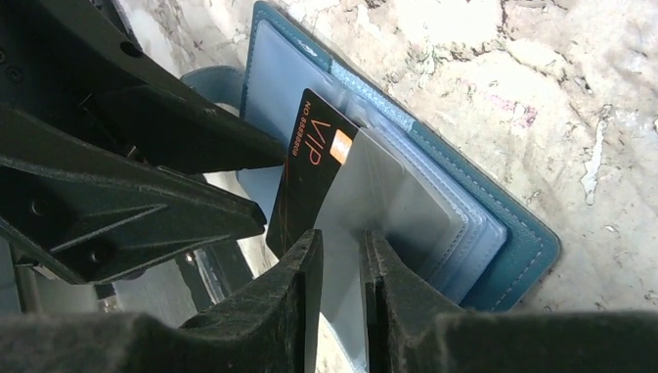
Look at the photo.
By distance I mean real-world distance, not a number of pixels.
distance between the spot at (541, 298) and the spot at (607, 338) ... 9.1 cm
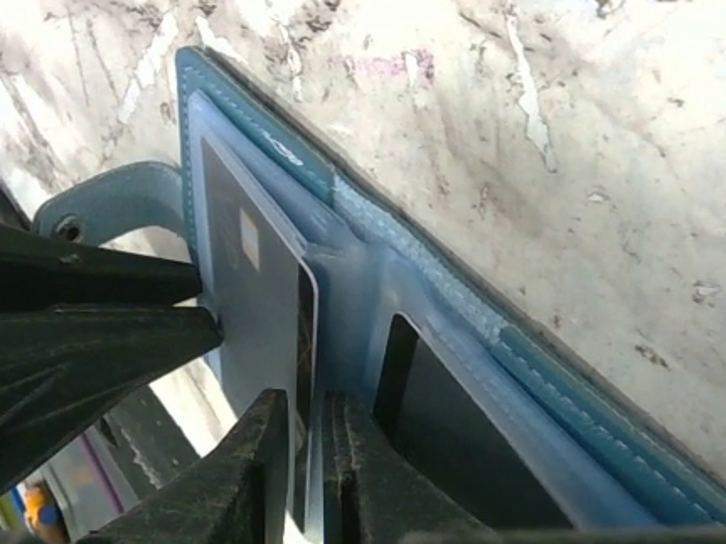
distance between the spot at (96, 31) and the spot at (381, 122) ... 13.2 cm
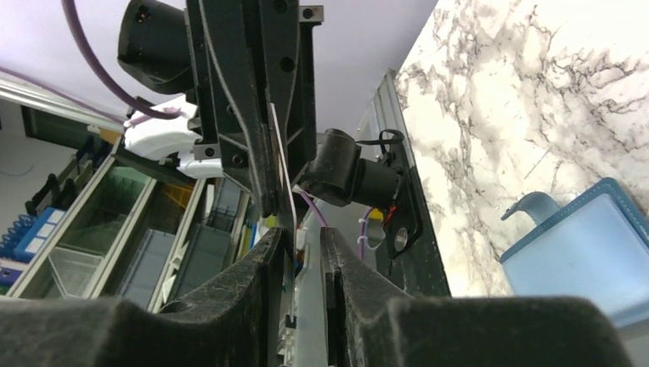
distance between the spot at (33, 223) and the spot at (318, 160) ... 233.0 cm
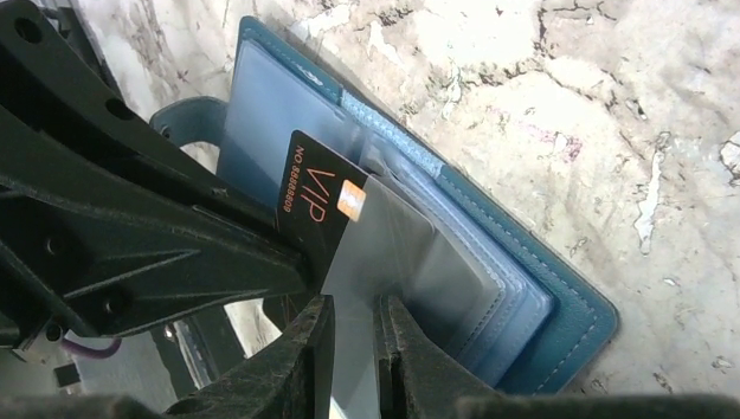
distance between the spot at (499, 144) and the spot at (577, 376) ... 5.8 cm
